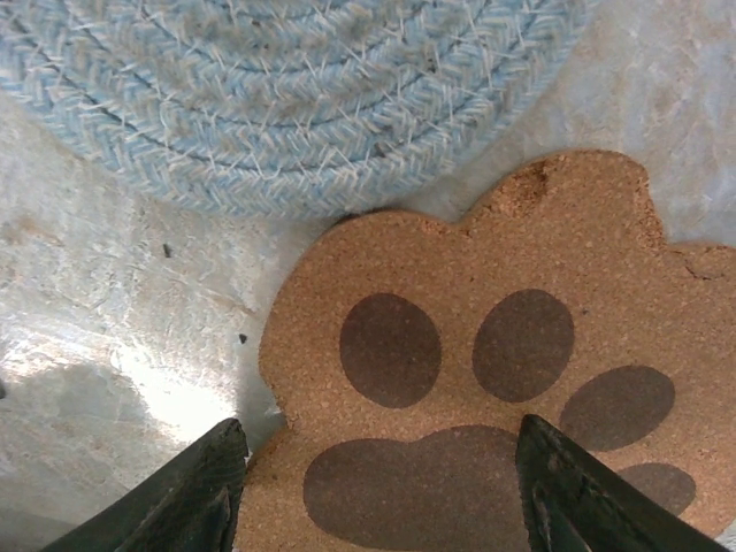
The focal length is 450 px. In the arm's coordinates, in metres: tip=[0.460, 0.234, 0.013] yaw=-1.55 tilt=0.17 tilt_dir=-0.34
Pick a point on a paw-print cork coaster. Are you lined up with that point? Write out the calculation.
Paw-print cork coaster: pixel (483, 380)
Going straight down, the gripper lands at: (382, 440)
Gap right in the image ~ 0.021 m
Gap up in the image ~ 0.015 m
Image right, in the arm's axes = (cos(yaw), sin(yaw)) = (cos(-1.55), sin(-1.55)) = (0.021, -1.000)
Image up, in the arm's axes = (-sin(yaw), cos(yaw)) = (1.000, 0.021)
Move = gap right * image right + gap up * image up = 0.021 * (0.021, -1.000) + 0.015 * (1.000, 0.021) = (0.015, -0.021) m
Target = tip + move = (0.460, 0.234) + (0.015, -0.021) = (0.475, 0.213) m
Distance to move = sqrt(0.015**2 + (-0.021)**2) = 0.026 m
Lined up (within 0.02 m)? 0.026 >= 0.02, so no
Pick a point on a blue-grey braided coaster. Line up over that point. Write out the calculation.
Blue-grey braided coaster: pixel (309, 92)
Going straight down, the gripper lands at: (382, 440)
Gap right in the image ~ -0.011 m
Gap up in the image ~ 0.069 m
Image right, in the arm's axes = (cos(yaw), sin(yaw)) = (cos(-1.55), sin(-1.55)) = (0.021, -1.000)
Image up, in the arm's axes = (-sin(yaw), cos(yaw)) = (1.000, 0.021)
Move = gap right * image right + gap up * image up = -0.011 * (0.021, -1.000) + 0.069 * (1.000, 0.021) = (0.069, 0.012) m
Target = tip + move = (0.460, 0.234) + (0.069, 0.012) = (0.529, 0.246) m
Distance to move = sqrt(0.069**2 + 0.012**2) = 0.070 m
Already lined up (within 0.02 m)? 0.070 >= 0.02, so no
